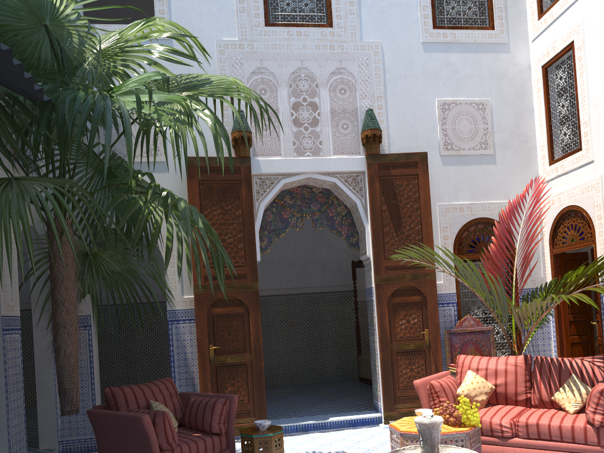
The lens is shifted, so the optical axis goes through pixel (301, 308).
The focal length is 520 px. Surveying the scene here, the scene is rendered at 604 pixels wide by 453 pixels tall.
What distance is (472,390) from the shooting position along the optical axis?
12.0 feet

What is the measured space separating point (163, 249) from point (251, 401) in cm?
156

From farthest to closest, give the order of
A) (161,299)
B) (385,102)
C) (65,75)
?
1. (161,299)
2. (385,102)
3. (65,75)

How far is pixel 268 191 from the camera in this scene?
4.75 m

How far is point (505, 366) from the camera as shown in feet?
12.3

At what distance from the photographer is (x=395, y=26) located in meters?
4.97

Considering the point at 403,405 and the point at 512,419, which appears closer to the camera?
the point at 512,419

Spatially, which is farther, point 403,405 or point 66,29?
point 403,405

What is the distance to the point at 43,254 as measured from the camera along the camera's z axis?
14.3ft

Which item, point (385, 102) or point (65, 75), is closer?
point (65, 75)

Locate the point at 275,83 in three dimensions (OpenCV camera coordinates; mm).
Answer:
(-243, -2079, 4781)

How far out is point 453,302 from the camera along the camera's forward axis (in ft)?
16.3

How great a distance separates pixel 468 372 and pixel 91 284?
3182 mm

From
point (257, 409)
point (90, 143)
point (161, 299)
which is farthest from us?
point (161, 299)

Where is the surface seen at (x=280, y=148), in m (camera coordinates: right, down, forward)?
(-0.20, -1.47, 4.77)

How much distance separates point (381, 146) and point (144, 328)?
4.19 m

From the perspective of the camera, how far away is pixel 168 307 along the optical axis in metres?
4.59

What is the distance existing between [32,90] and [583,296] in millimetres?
3215

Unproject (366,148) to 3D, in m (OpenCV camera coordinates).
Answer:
(0.60, -1.49, 4.82)

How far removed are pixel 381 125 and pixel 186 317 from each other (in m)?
2.56

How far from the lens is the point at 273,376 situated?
7.47 meters

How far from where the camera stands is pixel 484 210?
503cm

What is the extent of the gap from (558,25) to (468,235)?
6.65ft
